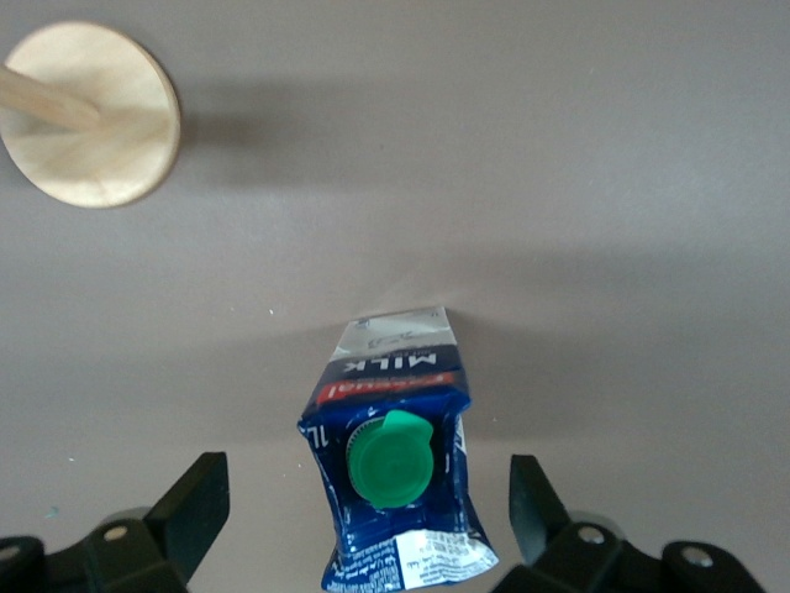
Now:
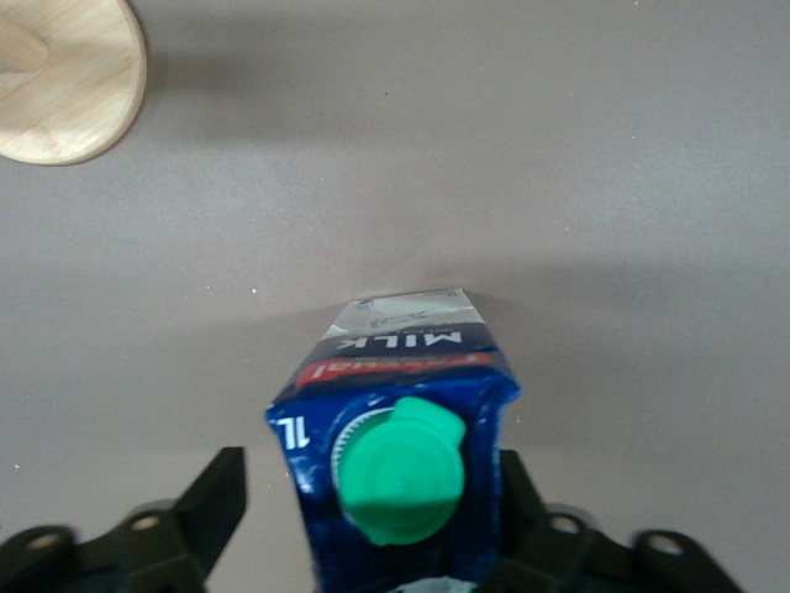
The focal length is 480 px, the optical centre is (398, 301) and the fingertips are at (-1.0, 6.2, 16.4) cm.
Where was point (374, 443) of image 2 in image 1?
[373, 442]
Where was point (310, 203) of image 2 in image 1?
[318, 238]
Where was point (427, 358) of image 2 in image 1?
[409, 378]
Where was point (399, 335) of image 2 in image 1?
[389, 358]
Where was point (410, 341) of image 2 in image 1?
[398, 363]
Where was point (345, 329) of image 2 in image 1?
[347, 350]
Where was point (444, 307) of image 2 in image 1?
[427, 327]
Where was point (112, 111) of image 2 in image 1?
[152, 163]
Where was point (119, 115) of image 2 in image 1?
[157, 166]
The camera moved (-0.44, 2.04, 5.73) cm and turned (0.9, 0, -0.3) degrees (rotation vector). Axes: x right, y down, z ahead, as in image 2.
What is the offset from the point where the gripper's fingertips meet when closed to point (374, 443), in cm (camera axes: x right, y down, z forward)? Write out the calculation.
Same point in image 1: (373, 442)
Lens distortion: small
Corrected for the turn = (373, 442) rotated by (-0.9, 0, 0.3) degrees = (372, 450)
Shift in y = 450 - 443 = 7 px, too small to triangulate
Depth ≈ 11.3 cm
Right of the camera = (x - centre x) · depth / focal length = (374 - 398) · 11.3 / 480 = -0.6 cm
Down from the camera = (y - centre y) · depth / focal length = (443 - 301) · 11.3 / 480 = 3.3 cm
Offset = (right, down, depth) - fingertips = (-0.6, 3.3, 11.3) - (-1.0, 6.2, 16.4) = (0.4, -2.9, -5.1) cm
Between the fingers? no
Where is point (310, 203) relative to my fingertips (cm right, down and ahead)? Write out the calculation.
Same point in image 1: (318, 238)
Lens distortion: small
Corrected for the turn = (318, 238) rotated by (-0.9, 0, 0.3) degrees = (318, 245)
Shift in y = 245 - 203 = 42 px
Pixels from centre = 245 - 301 = -56 px
Depth = (focal length · move down - pixels from centre · move ahead) / shift = (480 · 2.04 - (-56) · 5.73) / 42 = (979.2 - (-320.88)) / 42 = 1300.08 / 42 = 31.0 cm
Right of the camera = (x - centre x) · depth / focal length = (310 - 398) · 31.0 / 480 = -5.7 cm
Down from the camera = (y - centre y) · depth / focal length = (203 - 301) · 31.0 / 480 = -6.3 cm
Offset = (right, down, depth) - fingertips = (-5.7, -6.3, 31.0) - (-1.0, 6.2, 16.4) = (-4.7, -12.5, 14.6) cm
Between the fingers? no
